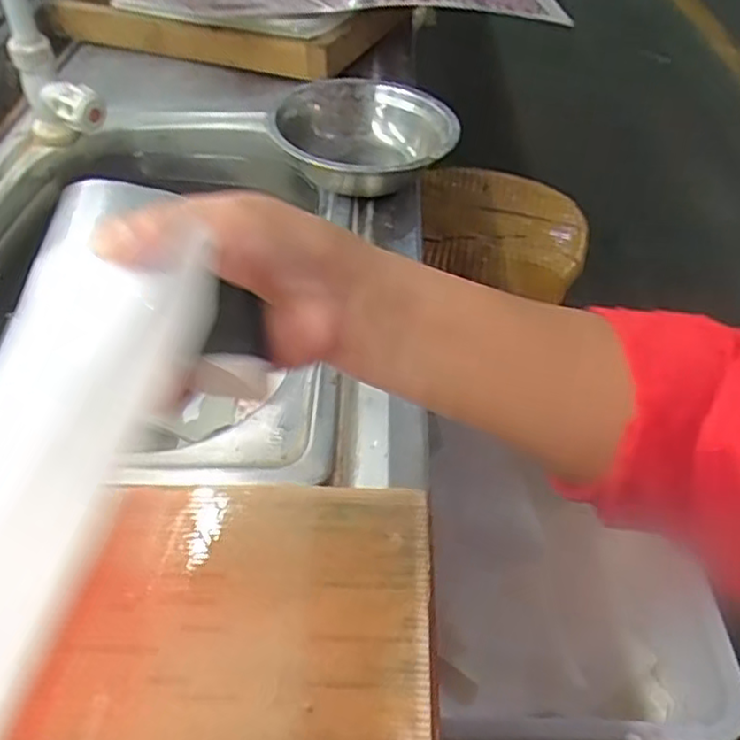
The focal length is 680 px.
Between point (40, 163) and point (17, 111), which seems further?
point (17, 111)

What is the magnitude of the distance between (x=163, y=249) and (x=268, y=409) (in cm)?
19.0

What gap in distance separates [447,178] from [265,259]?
0.894 meters

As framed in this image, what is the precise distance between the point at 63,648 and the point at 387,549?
6.45 inches

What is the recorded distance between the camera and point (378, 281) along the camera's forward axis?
0.294 meters

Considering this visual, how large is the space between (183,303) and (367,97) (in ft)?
1.506

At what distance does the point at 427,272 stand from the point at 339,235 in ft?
0.155

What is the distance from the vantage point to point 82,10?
0.866 meters

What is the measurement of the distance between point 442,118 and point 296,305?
41.3 centimetres

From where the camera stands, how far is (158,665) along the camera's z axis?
32.1cm

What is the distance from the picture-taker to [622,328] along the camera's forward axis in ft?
1.070

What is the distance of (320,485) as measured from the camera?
38.7 centimetres

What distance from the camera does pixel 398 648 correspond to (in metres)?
0.322

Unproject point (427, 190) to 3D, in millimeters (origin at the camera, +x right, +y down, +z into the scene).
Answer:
(94, -291, 1102)

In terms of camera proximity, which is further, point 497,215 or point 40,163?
point 497,215

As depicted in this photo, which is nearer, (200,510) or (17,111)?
(200,510)

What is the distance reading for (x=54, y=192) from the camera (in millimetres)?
704

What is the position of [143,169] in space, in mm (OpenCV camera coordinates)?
(-236, -209, 709)

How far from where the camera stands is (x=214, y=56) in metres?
0.832

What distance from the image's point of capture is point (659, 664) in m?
0.826

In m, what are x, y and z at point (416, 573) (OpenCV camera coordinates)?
(0.024, 0.104, 0.348)

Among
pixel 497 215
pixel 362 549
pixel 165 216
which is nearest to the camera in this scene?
pixel 165 216

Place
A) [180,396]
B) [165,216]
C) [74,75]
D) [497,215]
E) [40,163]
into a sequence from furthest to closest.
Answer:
[497,215], [74,75], [40,163], [180,396], [165,216]
